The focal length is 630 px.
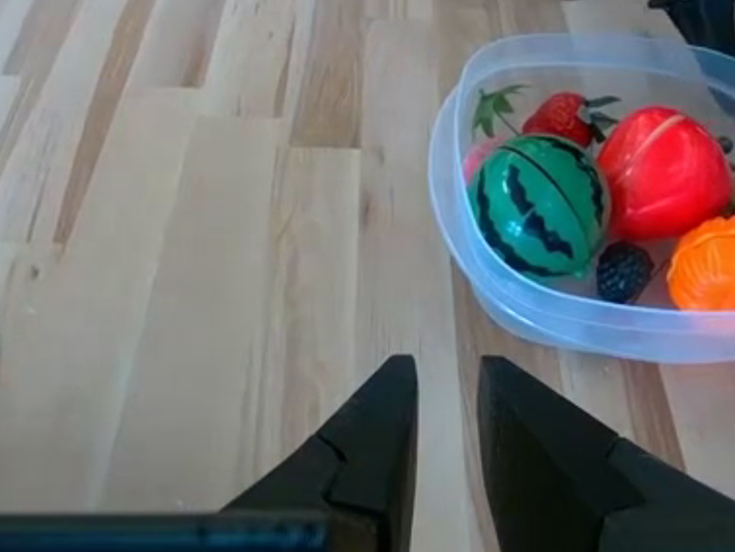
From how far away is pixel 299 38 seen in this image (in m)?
0.39

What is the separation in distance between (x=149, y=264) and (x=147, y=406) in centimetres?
7.0

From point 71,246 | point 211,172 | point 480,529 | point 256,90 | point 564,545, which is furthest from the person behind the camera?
point 256,90

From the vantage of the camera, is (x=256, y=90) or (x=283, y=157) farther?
(x=256, y=90)

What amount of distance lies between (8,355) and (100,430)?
54mm

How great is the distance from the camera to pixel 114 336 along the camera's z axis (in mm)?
271

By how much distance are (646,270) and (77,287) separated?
247 millimetres

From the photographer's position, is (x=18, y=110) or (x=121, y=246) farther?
(x=18, y=110)

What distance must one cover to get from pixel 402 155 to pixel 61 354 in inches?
7.34

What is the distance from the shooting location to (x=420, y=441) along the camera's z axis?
9.70 inches

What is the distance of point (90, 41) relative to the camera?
0.38 meters

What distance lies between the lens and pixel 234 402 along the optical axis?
10.04 inches

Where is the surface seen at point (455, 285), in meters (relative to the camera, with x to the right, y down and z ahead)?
(0.040, 0.004, 0.287)

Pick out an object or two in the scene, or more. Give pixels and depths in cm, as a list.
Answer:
- green striped ball (539,201): 23.3 cm

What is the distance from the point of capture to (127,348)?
0.880ft

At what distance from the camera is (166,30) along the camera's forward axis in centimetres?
39.1

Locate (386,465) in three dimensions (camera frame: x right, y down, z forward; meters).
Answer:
(0.002, 0.020, 0.067)

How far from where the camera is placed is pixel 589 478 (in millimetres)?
64
